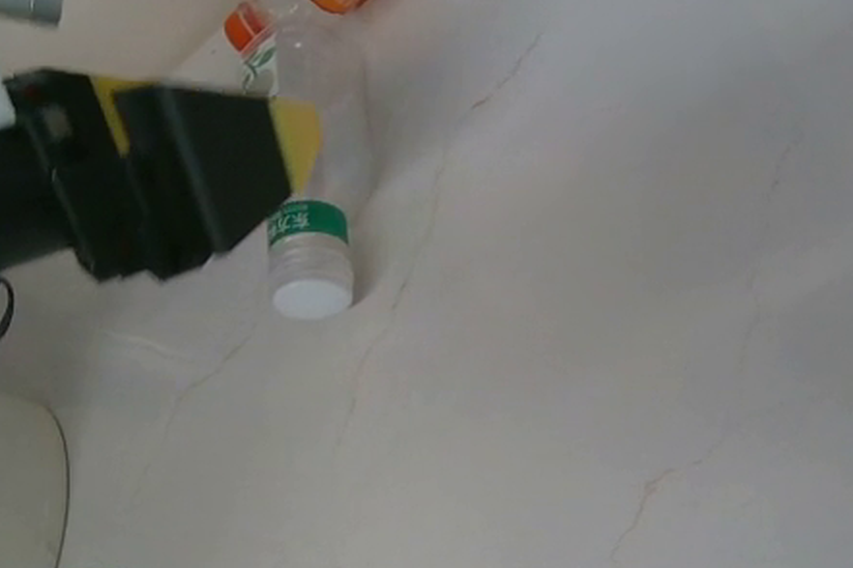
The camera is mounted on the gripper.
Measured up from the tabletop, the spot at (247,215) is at 110 mm.
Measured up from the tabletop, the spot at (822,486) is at 0 mm.
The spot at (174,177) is 135 mm above the tabletop.
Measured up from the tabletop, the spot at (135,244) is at 133 mm.
